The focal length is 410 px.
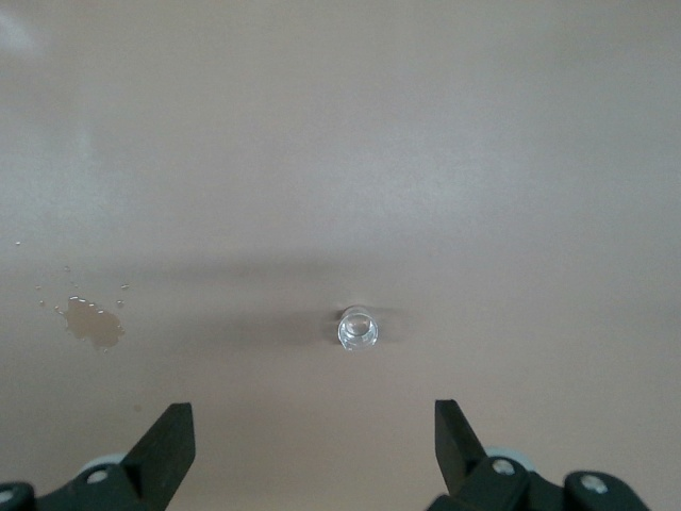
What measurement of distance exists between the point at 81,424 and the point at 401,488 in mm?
483

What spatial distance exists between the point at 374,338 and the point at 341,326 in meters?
0.049

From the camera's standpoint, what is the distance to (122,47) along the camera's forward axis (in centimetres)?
55.4

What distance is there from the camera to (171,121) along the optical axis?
0.562 metres

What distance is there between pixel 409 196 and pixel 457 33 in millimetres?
223

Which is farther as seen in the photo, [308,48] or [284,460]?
[284,460]

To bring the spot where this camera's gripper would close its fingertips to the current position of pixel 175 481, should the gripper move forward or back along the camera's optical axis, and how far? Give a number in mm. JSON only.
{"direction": "back", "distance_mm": 31}

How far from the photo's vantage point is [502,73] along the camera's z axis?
0.545 m

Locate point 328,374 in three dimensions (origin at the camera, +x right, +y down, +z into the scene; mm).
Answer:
(-21, 168, 589)

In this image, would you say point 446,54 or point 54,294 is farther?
point 54,294

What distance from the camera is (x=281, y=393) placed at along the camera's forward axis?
593mm

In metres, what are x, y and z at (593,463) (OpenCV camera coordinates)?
(0.362, 0.299, 0.590)

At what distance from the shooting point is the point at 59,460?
610 mm

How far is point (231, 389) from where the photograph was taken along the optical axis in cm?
59.5

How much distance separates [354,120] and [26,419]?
0.648 m

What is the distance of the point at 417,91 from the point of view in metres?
0.550

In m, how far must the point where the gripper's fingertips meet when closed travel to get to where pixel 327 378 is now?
0.441

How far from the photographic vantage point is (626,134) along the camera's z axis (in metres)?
0.547

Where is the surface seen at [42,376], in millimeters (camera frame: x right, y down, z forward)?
(-442, 175, 599)

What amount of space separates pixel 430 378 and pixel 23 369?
0.593 meters

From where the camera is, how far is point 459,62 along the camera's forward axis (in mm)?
545

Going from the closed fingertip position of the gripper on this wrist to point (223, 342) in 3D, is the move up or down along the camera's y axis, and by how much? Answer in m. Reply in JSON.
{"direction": "down", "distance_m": 0.062}

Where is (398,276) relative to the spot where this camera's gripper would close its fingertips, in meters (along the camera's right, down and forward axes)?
(0.088, -0.033, 0.409)

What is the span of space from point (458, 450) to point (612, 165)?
572 mm
